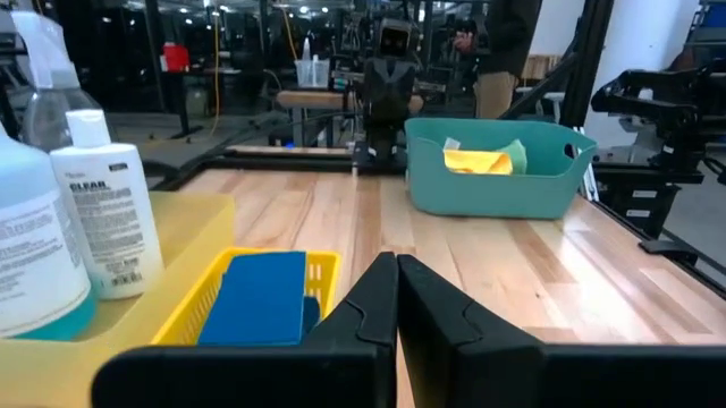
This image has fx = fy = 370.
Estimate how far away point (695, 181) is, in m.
0.734
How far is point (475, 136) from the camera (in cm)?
66.9
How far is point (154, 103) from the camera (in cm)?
455.9
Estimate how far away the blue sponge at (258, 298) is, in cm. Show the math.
Real size ≈ 6.2 cm
Edges: (217, 298), (303, 298)
Apparent size = 303 - 217 = 86 px
Distance from the camera = focal length * real size / apparent size = 370 * 6.2 / 86 = 26.7 cm
